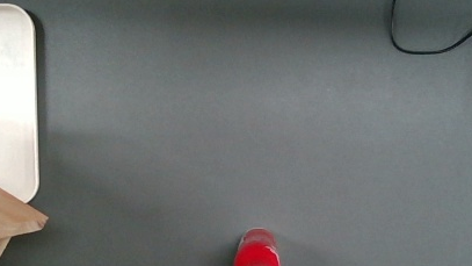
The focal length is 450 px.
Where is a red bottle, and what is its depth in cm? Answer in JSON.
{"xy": [258, 264], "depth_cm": 45.9}
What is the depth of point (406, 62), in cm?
58.5
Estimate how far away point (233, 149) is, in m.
0.601
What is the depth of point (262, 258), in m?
0.474
